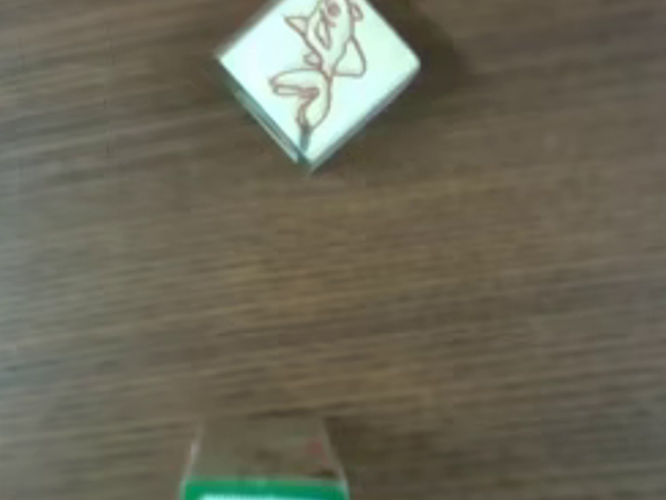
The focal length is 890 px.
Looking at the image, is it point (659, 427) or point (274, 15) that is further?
point (659, 427)

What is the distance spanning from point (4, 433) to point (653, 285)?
16.2cm

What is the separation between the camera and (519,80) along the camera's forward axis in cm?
22.1

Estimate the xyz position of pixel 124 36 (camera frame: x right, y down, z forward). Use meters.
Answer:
(-0.052, -0.053, 0.216)

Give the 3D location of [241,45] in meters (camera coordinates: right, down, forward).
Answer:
(-0.020, -0.043, 0.188)

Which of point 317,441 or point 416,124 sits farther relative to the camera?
point 416,124

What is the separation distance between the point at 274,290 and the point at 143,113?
54 millimetres

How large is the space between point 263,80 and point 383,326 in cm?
6.8

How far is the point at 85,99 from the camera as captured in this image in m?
0.22

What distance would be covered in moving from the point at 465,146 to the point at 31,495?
5.44 inches

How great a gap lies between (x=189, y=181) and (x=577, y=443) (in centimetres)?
11.3

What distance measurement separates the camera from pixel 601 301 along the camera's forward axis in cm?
22.2

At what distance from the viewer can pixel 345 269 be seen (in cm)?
21.9

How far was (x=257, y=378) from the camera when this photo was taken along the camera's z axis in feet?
0.71

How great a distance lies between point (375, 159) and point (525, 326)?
0.05 metres

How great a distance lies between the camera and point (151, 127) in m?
0.22

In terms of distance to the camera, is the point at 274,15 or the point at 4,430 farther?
the point at 4,430

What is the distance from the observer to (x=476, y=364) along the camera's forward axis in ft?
0.72

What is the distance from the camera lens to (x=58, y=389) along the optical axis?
21.5cm

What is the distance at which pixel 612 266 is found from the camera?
0.22 meters

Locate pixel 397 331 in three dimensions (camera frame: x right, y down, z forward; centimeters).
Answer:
(1.5, 2.0, 22.0)
